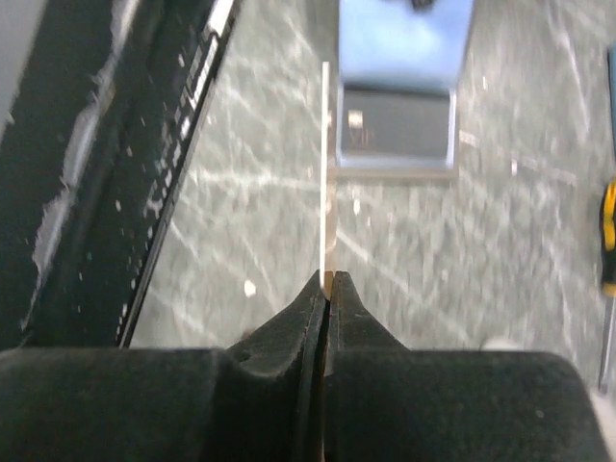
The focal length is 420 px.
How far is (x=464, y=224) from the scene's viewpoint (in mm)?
343

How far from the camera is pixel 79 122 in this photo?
1.031 ft

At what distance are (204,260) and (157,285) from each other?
39 millimetres

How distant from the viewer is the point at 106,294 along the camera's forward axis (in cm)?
32.5

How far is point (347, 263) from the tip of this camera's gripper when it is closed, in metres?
0.19

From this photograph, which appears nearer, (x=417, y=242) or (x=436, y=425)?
(x=436, y=425)

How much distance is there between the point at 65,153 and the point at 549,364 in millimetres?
349

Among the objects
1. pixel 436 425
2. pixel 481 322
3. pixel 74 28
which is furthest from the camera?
pixel 481 322

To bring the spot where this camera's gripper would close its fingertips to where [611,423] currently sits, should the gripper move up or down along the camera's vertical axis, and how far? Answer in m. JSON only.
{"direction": "down", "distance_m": 0.079}

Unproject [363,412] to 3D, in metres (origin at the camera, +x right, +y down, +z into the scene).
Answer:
(0.004, 0.013, 0.030)

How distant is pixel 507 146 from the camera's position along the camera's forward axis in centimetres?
34.3

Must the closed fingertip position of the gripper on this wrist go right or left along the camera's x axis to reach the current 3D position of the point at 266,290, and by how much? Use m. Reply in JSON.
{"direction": "left", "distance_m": 0.041}

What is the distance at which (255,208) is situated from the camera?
1.086ft

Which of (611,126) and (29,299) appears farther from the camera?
(611,126)

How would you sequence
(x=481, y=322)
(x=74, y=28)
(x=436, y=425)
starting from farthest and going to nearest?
(x=481, y=322), (x=74, y=28), (x=436, y=425)

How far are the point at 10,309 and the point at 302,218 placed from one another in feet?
0.72

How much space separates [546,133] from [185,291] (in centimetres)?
32.9

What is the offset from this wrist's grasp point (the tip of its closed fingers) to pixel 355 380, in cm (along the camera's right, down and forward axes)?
(-0.5, -0.7, -11.8)

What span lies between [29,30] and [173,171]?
136 mm

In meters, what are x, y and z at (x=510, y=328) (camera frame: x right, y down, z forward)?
(0.177, 0.086, 0.350)

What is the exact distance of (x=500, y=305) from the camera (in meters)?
0.35

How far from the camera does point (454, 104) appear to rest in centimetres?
33.0

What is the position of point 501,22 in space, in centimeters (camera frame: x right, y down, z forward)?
(16.5, -17.7, 33.8)

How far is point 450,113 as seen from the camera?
32.9 centimetres

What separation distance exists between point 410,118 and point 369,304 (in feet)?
0.50

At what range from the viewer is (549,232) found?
0.35 metres

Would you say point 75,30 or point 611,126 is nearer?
point 75,30
